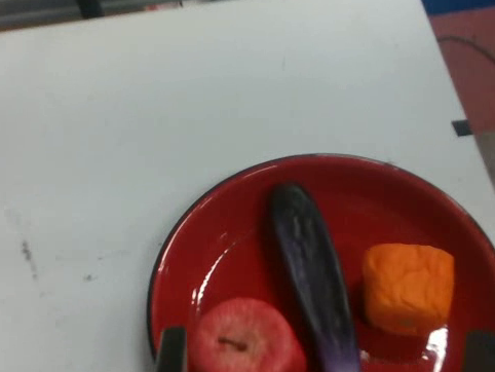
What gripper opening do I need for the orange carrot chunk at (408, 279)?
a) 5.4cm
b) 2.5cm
a) 5.4cm
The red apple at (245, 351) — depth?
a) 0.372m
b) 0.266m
a) 0.372m
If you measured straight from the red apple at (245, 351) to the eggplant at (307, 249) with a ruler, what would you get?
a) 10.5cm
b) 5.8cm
a) 10.5cm
